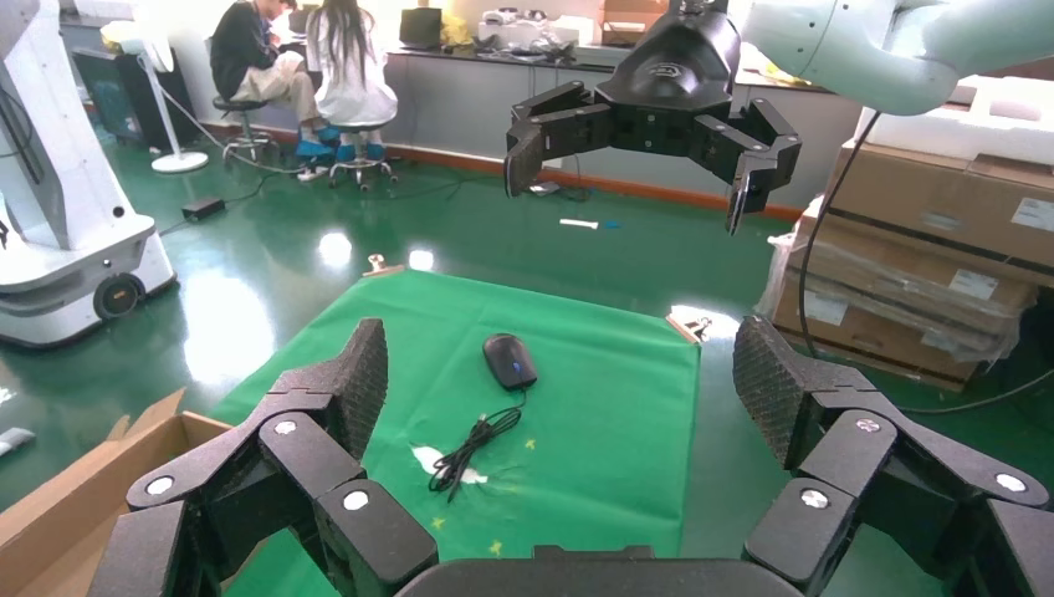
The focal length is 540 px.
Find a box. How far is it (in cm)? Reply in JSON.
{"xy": [967, 210], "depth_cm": 152.5}
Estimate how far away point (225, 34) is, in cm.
296.2
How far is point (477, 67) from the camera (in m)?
3.308
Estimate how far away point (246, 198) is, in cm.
316.9
